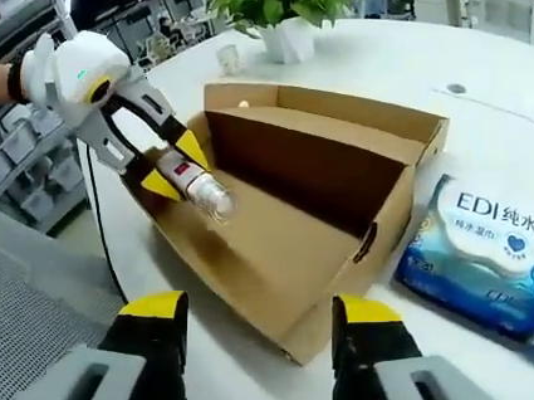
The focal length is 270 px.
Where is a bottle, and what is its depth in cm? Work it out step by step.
Location: (199, 186)
Opposite edges: (186, 198), (209, 172)
Apparent size = sqrt((209 - 186)**2 + (198 - 172)**2) = 35 px
Real size ~ 3.0 cm
Depth = focal length * real size / apparent size = 270 * 3.0 / 35 = 23.1 cm
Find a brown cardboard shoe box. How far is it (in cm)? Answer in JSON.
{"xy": [316, 165], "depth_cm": 25.6}
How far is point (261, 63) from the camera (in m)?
0.772
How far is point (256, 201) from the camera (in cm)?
32.1
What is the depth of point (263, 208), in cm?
31.0
